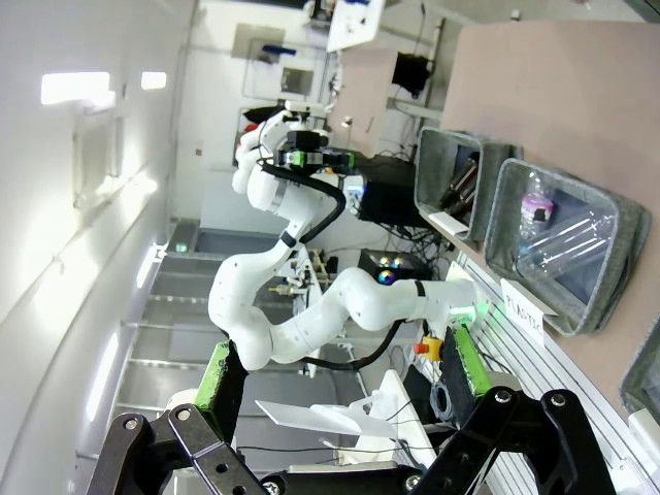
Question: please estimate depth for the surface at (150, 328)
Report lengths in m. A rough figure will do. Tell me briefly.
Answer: Close to 3.8 m.

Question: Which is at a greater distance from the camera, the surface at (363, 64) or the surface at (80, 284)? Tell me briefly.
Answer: The surface at (80, 284) is further.

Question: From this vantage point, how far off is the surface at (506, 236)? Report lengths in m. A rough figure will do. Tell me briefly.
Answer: 0.7 m or so.

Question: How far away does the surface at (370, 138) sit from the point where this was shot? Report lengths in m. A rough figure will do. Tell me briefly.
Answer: About 1.9 m from the camera.

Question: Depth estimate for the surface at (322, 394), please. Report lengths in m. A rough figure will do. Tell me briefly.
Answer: Roughly 3.7 m.

